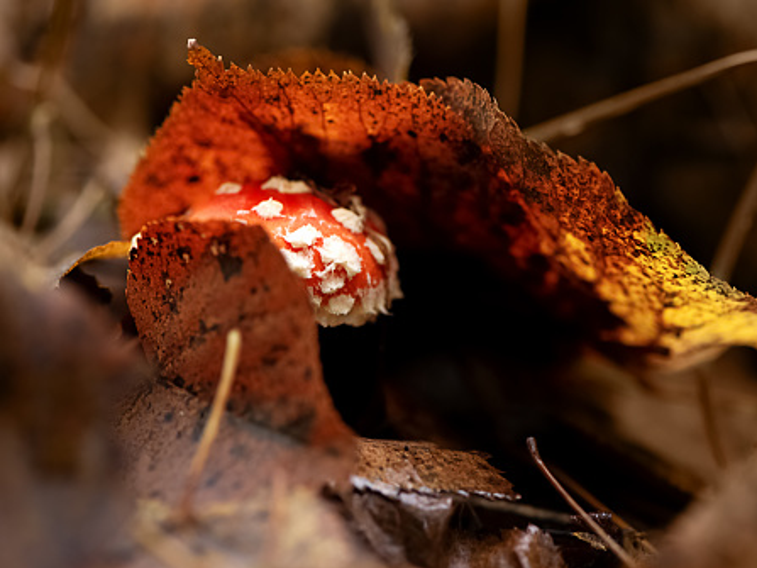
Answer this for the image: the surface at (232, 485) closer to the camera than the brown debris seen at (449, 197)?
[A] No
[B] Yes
B
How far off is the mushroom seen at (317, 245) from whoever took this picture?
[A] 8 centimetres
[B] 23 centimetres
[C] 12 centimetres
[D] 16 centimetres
C
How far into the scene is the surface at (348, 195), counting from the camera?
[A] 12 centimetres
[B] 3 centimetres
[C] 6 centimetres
A
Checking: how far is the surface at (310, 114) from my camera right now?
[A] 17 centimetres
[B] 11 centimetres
B
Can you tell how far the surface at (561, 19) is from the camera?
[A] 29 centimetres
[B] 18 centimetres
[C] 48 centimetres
B
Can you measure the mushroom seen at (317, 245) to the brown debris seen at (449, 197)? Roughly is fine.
2 centimetres
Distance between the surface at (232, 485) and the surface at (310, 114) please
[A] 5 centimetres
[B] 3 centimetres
A
